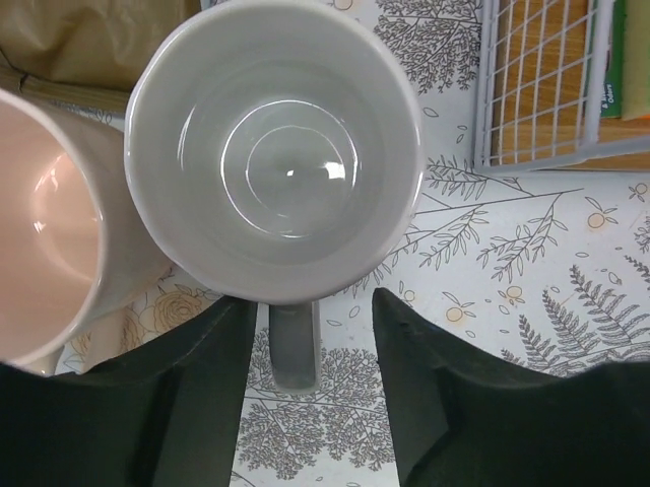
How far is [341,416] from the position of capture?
0.219 meters

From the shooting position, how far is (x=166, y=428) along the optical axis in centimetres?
6.3

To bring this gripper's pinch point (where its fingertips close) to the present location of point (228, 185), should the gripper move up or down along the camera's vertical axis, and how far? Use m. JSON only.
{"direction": "up", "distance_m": 0.041}

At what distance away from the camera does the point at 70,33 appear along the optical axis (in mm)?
166

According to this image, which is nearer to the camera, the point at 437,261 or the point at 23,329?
the point at 23,329

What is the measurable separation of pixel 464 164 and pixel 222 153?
0.405ft

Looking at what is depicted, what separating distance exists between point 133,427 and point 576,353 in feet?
0.770

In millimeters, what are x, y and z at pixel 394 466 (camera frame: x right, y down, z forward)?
(44, 124, 224)

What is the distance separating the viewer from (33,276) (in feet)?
0.599

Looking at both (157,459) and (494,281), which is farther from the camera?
(494,281)

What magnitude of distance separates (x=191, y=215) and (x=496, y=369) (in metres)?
0.098

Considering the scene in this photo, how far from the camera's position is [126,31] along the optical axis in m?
0.166

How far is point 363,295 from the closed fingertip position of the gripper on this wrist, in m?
0.066

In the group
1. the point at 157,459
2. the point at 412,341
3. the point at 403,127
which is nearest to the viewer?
the point at 157,459

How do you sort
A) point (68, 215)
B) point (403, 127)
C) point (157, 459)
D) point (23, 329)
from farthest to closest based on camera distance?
point (68, 215)
point (23, 329)
point (403, 127)
point (157, 459)

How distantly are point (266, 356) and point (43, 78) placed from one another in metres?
0.172

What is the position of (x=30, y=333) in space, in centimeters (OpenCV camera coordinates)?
(-9.9, 3.0, 13.6)

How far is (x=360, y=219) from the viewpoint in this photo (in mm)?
131

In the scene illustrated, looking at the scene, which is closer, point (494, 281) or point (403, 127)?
point (403, 127)

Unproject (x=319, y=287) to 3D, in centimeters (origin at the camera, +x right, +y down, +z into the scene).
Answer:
(0.1, 1.2, 11.9)

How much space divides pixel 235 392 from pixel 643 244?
22.1cm

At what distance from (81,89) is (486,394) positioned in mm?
209

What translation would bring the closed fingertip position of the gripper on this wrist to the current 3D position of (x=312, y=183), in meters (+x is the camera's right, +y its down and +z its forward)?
(0.000, -0.042, -0.002)

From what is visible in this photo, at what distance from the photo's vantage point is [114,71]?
0.569 ft

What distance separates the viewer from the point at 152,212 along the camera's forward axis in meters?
0.117

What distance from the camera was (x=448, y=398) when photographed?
0.208 feet

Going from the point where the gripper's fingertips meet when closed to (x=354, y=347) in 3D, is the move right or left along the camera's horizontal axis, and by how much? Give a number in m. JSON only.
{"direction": "right", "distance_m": 0.022}
